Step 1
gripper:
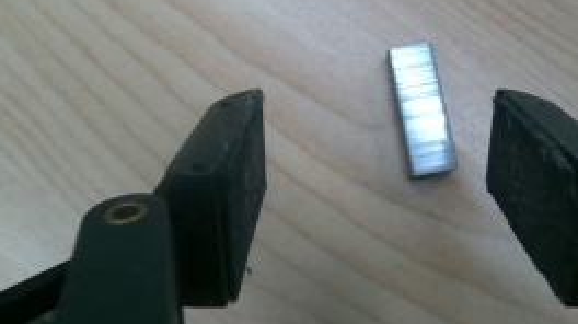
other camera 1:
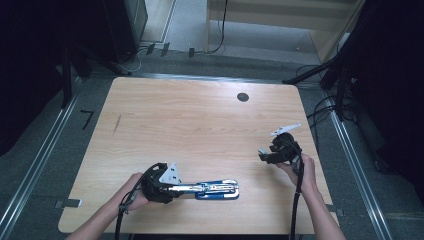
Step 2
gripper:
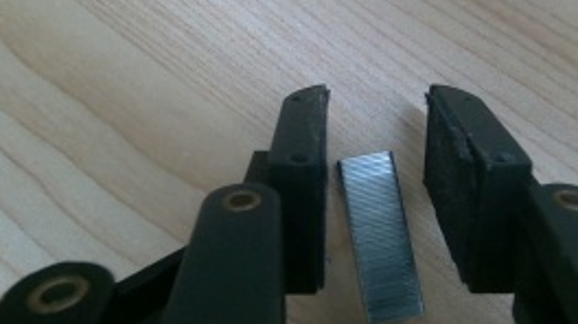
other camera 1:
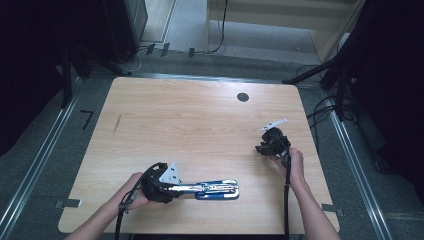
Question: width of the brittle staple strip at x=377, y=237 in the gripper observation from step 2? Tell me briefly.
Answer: Around 1.2 centimetres across.

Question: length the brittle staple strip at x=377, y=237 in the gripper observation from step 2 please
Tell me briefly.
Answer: It measures roughly 3.5 centimetres.

